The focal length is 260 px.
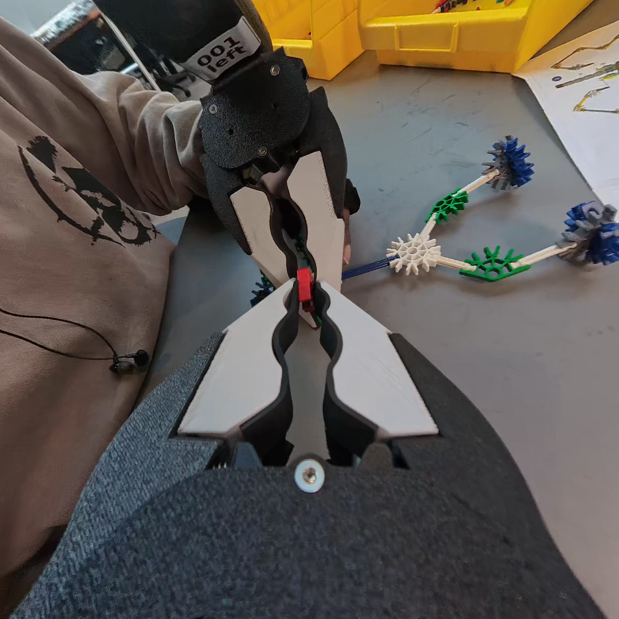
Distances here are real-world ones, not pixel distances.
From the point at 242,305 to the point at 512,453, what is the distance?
221 mm

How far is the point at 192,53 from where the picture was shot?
123 millimetres

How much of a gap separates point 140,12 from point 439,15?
0.321m

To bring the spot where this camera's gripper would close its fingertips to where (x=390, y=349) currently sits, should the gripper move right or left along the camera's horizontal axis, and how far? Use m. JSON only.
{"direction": "right", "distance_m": 0.028}

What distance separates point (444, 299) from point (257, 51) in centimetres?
18.8

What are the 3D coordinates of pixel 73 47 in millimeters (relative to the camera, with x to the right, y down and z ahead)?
(-2087, -2321, 2298)

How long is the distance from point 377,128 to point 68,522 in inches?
18.66

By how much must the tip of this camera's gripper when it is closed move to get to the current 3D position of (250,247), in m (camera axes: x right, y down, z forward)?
(-0.039, -0.026, 0.017)

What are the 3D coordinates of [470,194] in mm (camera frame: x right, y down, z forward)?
(134, -95, 215)

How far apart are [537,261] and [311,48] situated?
15.96 inches

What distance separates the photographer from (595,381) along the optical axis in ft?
0.444

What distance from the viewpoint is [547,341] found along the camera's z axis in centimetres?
15.0

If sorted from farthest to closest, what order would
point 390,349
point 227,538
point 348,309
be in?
point 348,309 > point 390,349 > point 227,538

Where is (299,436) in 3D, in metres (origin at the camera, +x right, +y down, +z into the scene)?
(-0.007, 0.086, 0.177)

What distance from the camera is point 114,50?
2.679 metres

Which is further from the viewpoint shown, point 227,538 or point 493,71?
point 493,71

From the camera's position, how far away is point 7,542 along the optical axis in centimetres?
18.8

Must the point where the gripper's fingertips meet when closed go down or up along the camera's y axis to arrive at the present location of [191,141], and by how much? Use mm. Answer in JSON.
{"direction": "up", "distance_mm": 161}

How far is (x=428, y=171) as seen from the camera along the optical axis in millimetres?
243

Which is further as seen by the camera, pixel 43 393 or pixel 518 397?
pixel 43 393

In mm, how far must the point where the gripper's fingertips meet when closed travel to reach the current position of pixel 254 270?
132

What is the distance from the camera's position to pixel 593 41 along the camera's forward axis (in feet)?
0.783

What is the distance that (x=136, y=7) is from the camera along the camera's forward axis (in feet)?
0.297

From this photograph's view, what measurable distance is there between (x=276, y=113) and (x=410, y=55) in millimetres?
292

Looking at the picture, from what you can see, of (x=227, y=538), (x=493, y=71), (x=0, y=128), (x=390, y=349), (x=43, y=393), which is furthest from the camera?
(x=493, y=71)

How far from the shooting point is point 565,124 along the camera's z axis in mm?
211

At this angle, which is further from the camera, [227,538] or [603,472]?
[603,472]
